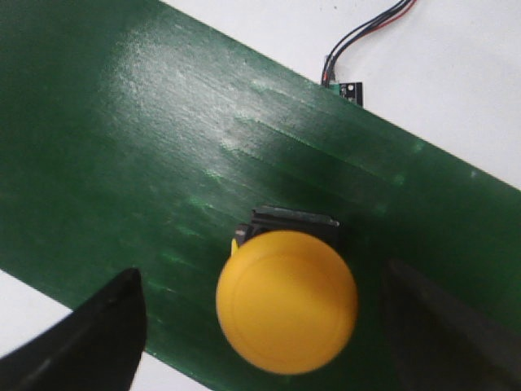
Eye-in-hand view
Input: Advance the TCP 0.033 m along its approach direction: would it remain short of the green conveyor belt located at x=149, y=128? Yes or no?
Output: Yes.
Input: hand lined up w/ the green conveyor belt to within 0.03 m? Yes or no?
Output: No.
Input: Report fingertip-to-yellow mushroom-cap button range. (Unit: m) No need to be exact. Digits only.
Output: 0.01
